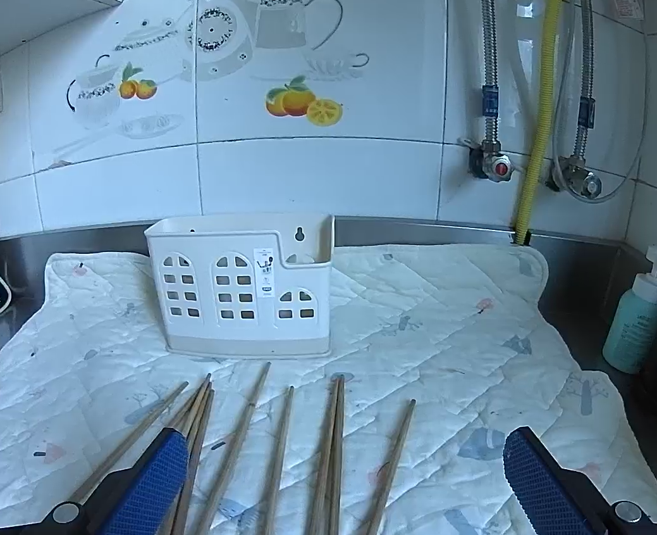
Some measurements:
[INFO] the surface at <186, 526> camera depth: 21.4 cm
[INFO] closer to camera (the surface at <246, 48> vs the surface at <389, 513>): The surface at <389, 513>
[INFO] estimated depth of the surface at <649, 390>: 32.5 cm
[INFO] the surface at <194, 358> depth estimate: 40.9 cm
